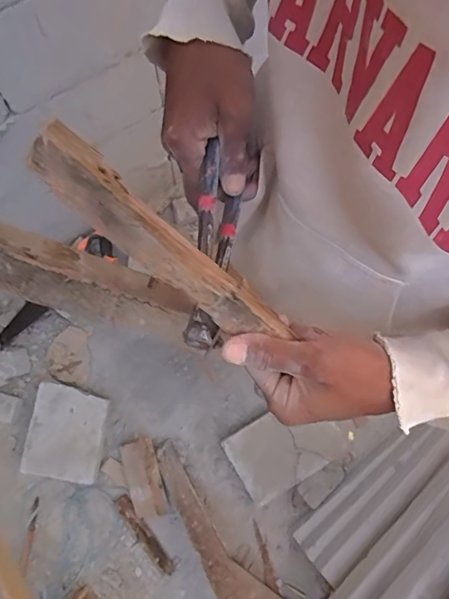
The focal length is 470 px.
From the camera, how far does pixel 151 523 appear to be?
1277 millimetres

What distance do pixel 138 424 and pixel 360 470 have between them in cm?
64.3

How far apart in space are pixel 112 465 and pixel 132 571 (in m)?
0.28

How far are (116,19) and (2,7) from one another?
0.639ft

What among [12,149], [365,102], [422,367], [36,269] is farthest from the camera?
[12,149]

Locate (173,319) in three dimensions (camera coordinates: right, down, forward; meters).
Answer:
(-0.052, 0.021, 0.477)

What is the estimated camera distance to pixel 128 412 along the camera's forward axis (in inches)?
53.97

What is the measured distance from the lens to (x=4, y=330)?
54.38 inches

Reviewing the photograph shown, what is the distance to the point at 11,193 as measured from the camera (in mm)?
1073

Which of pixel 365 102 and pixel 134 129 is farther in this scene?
pixel 134 129

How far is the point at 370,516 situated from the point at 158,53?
1.11 meters

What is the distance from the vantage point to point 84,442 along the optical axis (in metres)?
1.28

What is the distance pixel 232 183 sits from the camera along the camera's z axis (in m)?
0.40

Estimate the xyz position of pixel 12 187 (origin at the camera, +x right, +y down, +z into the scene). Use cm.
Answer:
(-48.3, -25.4, 106.4)

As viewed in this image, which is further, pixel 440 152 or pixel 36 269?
pixel 36 269

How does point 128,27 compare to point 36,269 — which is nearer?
point 36,269

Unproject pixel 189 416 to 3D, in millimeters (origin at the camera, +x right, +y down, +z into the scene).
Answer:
(-105, 350, 1403)

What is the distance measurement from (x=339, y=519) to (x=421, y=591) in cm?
38.5

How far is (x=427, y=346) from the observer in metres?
0.35

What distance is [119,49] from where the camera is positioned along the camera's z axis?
864 mm

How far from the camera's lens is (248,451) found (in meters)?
1.26

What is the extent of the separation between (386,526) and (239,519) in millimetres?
421

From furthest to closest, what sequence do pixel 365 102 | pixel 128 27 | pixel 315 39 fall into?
pixel 128 27 → pixel 315 39 → pixel 365 102
